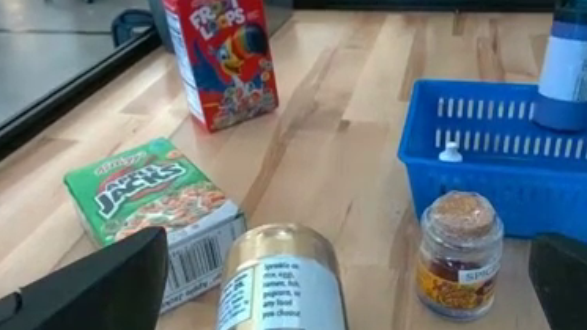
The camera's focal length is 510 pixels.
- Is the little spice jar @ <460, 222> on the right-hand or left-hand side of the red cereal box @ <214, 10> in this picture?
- Right.
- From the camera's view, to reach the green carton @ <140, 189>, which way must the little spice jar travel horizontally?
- Left.
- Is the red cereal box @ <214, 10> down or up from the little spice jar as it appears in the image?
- Up.
